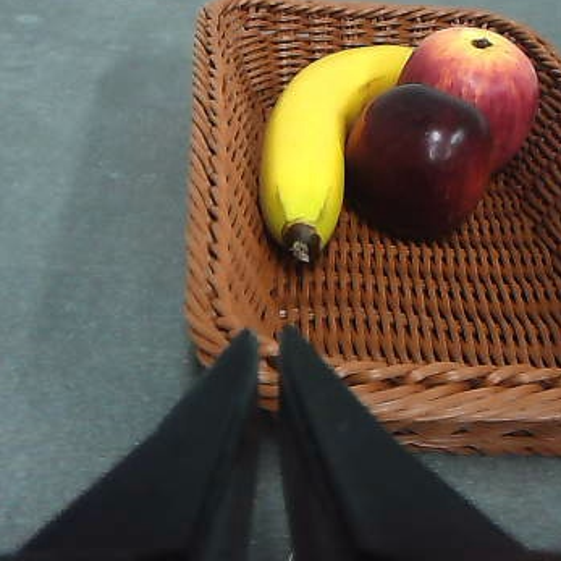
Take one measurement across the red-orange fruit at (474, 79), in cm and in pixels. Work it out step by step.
True size: about 6.7 cm
Edge pixels: (428, 35), (528, 132)
Apparent size = sqrt((528 - 428)^2 + (132 - 35)^2) = 139 px
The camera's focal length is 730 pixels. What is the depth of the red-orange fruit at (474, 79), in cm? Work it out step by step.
Depth = focal length * true size / apparent size = 730 * 6.7 / 139 = 35.2 cm
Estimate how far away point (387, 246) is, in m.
0.33
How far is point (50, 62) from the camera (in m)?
0.47
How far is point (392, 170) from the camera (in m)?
0.31
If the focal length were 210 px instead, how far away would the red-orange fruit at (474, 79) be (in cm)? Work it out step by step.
Depth = focal length * true size / apparent size = 210 * 6.7 / 139 = 10.1 cm
